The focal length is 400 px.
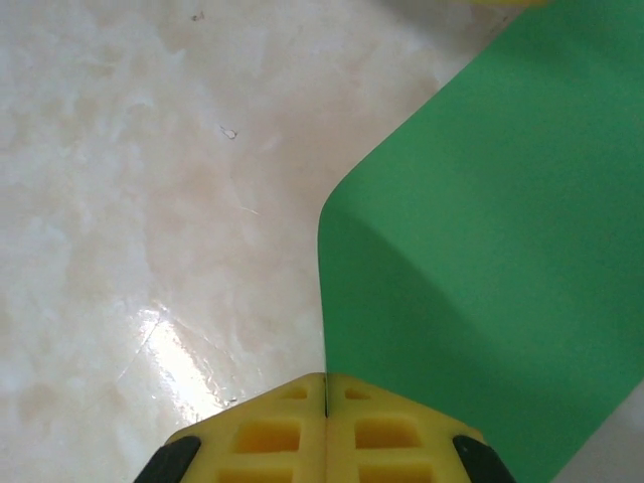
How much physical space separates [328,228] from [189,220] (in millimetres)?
51

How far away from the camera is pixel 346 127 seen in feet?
0.463

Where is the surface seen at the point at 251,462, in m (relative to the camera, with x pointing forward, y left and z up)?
(0.058, 0.011, -0.032)

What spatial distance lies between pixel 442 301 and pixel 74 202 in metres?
0.139

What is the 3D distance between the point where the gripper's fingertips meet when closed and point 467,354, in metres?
0.048

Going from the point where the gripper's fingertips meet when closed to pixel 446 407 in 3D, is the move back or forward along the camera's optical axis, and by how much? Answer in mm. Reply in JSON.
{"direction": "forward", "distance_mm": 21}

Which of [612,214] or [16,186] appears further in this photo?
[16,186]

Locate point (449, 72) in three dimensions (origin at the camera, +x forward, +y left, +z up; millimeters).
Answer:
(140, -45, 61)

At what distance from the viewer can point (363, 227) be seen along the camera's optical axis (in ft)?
0.425

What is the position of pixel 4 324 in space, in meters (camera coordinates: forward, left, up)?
(0.143, 0.116, -0.029)

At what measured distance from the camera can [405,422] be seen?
70 millimetres

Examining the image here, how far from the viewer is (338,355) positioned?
0.401ft

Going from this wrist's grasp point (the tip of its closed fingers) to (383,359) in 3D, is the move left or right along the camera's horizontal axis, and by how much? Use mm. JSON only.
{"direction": "right", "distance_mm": 18}

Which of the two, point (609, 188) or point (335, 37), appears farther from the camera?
point (335, 37)

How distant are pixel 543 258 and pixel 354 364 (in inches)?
2.57

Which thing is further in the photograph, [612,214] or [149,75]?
[149,75]

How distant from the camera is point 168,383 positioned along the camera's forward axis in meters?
0.129

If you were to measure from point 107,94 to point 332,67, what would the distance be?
0.093 m

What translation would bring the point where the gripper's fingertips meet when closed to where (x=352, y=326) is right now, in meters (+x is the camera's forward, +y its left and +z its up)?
(0.030, -0.009, 0.010)

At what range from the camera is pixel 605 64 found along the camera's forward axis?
0.416ft

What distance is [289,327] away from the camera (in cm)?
12.8

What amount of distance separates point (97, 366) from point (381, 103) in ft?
0.443

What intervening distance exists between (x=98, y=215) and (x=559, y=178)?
0.527ft

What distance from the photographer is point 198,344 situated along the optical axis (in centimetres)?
13.1

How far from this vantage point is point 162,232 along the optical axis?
0.142m
